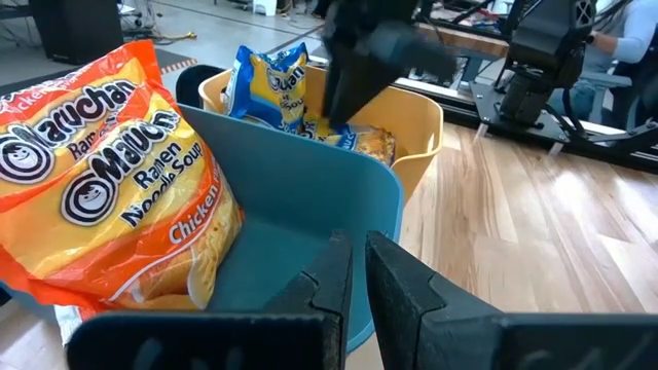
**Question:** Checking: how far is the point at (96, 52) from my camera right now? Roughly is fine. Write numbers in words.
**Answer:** Two thousand eight hundred sixty-four millimetres.

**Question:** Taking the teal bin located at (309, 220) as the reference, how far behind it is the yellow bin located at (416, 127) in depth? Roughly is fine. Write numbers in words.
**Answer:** Eighty millimetres.

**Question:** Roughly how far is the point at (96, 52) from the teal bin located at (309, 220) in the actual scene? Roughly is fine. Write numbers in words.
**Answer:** Three thousand five hundred twenty millimetres.

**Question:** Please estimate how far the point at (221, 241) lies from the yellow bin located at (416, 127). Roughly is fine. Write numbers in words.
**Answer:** Two hundred nineteen millimetres.

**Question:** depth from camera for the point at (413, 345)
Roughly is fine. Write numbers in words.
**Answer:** Sixty-two millimetres.

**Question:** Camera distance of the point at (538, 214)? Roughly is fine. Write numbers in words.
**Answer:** Three hundred forty-five millimetres.

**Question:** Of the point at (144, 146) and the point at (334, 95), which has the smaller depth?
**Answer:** The point at (144, 146).

